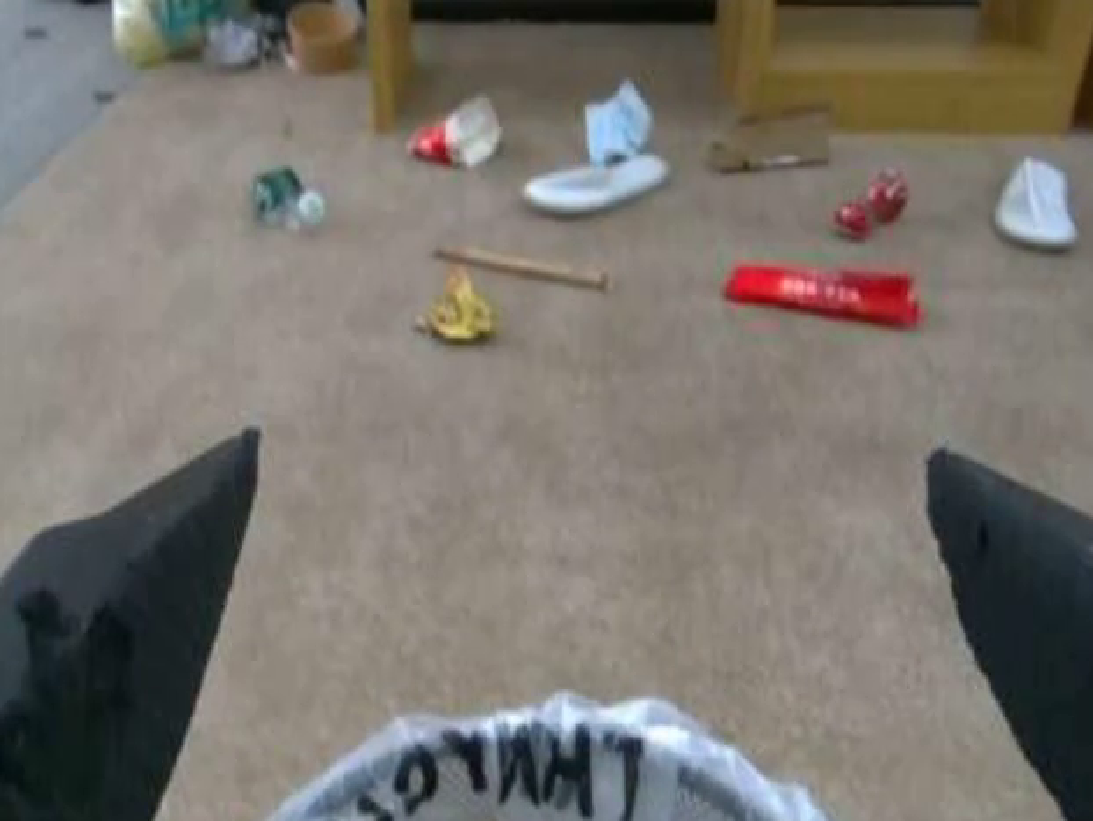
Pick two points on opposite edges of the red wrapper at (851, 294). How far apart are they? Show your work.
Physical span ≈ 22.7 cm
Edges: (729, 279), (918, 303)
Span in pixels = √((918 - 729)² + (303 - 279)²) = 191 px
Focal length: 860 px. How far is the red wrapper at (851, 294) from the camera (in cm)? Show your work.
Distance = focal length × physical span / span in pixels = 860 × 22.7 / 191 = 102.2 cm
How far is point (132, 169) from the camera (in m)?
1.429
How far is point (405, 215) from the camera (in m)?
1.290
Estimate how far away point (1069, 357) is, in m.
1.012
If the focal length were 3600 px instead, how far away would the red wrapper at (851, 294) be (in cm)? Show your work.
Distance = focal length × physical span / span in pixels = 3600 × 22.7 / 191 = 427.9 cm
